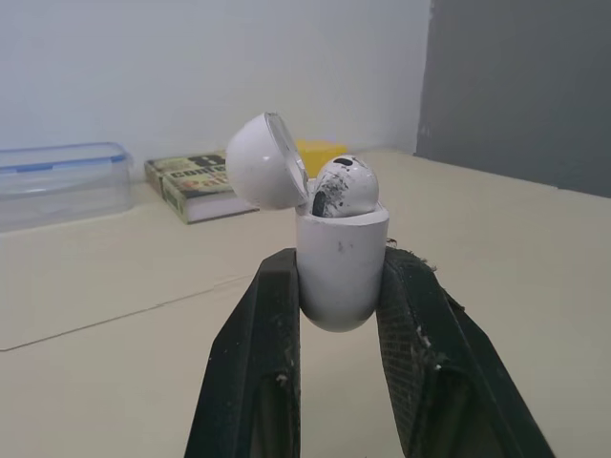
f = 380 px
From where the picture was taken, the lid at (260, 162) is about 7.2 cm away.
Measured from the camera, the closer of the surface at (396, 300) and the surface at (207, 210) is the surface at (396, 300).
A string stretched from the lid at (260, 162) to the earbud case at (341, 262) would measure 2.6 cm.
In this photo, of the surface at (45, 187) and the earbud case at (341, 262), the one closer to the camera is the earbud case at (341, 262).
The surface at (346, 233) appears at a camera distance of 7.5 cm.
